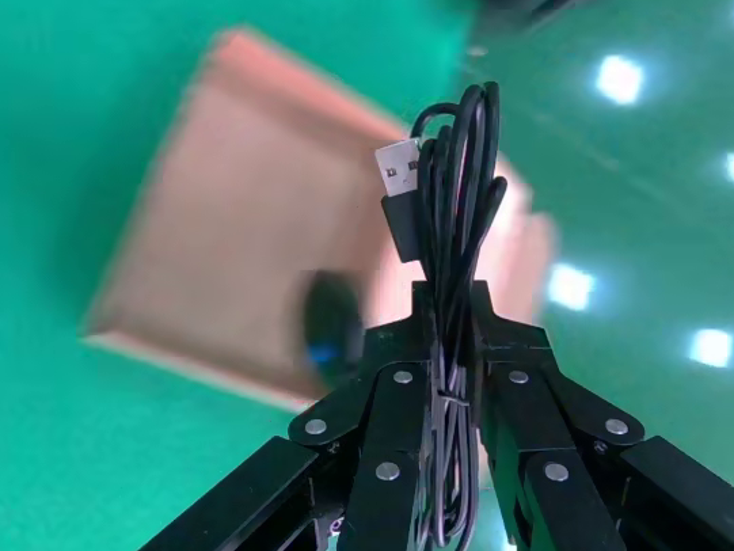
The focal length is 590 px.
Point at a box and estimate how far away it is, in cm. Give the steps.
Location: (244, 263)
Edges: (218, 383), (345, 91)
Apparent span = √((345 - 218)² + (383 - 91)²) = 318 px
Physical span ≈ 24.3 cm
Depth = focal length · physical span / apparent span = 590 · 24.3 / 318 = 45.1 cm
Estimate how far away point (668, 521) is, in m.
0.086
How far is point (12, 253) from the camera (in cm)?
37.0
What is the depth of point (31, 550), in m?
0.383
